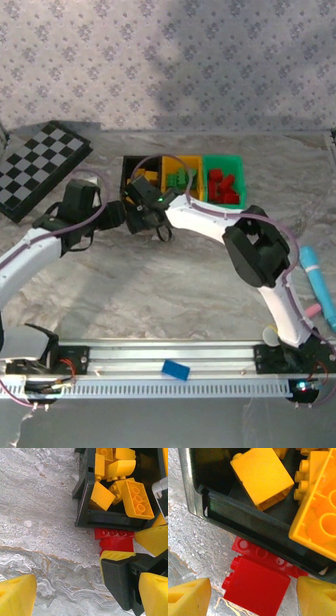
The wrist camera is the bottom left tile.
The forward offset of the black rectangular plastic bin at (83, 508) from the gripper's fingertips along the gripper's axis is 4.1 in.
